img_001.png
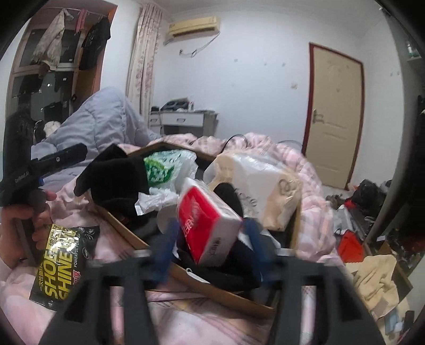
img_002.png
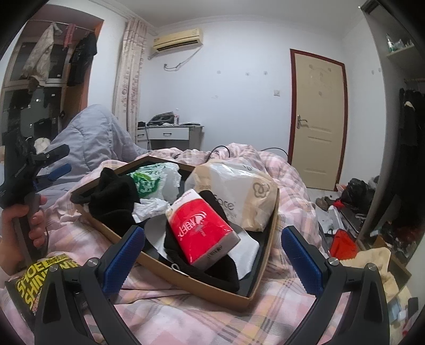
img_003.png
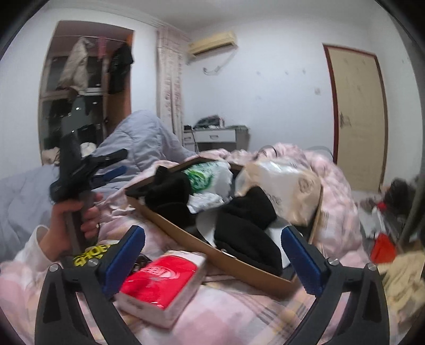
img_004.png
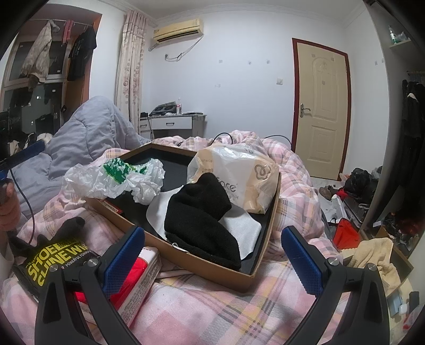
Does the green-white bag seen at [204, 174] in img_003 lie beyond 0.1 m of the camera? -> yes
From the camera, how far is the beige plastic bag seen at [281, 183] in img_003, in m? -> about 0.23 m
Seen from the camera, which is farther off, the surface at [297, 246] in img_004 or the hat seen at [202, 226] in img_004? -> the hat seen at [202, 226] in img_004
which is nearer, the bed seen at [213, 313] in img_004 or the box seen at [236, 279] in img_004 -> the bed
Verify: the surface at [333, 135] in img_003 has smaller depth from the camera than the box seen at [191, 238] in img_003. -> no
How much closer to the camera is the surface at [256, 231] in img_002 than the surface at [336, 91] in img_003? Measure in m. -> 1.18 m
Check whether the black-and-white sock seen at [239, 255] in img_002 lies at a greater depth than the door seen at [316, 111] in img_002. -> no
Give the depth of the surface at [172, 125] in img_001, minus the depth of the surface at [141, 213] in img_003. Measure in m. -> 1.69 m
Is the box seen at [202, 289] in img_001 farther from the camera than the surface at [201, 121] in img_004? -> no
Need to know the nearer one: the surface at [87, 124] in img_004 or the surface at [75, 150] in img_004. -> the surface at [75, 150] in img_004
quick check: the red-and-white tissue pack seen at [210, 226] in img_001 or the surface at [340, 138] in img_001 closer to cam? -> the red-and-white tissue pack seen at [210, 226] in img_001
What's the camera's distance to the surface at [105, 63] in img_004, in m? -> about 1.28 m
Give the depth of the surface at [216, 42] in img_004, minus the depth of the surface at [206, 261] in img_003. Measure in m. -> 1.56 m
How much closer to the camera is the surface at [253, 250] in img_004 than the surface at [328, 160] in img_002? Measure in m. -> 1.74 m
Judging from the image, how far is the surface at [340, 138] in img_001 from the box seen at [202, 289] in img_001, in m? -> about 2.47 m
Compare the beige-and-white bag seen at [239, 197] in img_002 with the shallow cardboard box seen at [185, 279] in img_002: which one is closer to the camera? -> the shallow cardboard box
